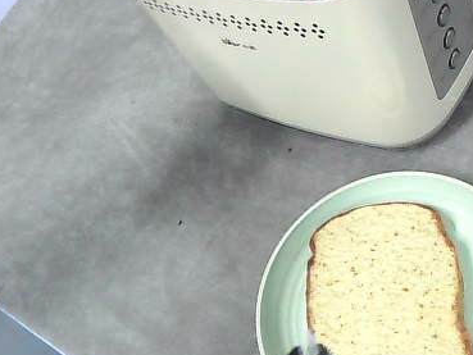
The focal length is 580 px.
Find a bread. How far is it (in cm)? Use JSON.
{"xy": [383, 286], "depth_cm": 41.0}
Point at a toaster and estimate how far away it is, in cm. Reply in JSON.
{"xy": [355, 42], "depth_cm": 35.9}
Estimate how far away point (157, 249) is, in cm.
53.6
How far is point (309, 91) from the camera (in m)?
0.43
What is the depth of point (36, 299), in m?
0.57
